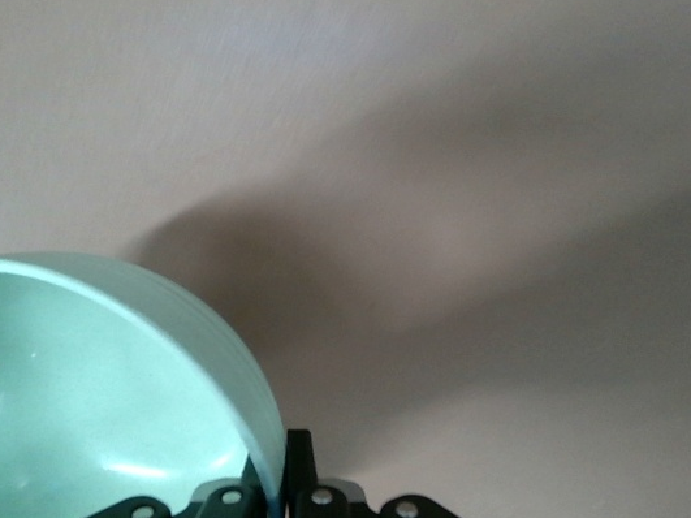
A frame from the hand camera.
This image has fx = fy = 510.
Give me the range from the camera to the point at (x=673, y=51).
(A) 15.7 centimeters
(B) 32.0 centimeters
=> (A)
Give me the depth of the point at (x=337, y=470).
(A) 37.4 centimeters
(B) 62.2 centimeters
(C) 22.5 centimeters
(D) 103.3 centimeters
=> (C)
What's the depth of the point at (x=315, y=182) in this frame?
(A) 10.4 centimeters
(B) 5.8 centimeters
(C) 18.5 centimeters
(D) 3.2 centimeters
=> (C)
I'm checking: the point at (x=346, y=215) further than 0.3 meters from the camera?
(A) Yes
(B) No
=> (B)
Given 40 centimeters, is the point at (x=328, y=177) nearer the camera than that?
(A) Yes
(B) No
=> (A)
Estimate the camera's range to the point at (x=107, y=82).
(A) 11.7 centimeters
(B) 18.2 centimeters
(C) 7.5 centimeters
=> (B)
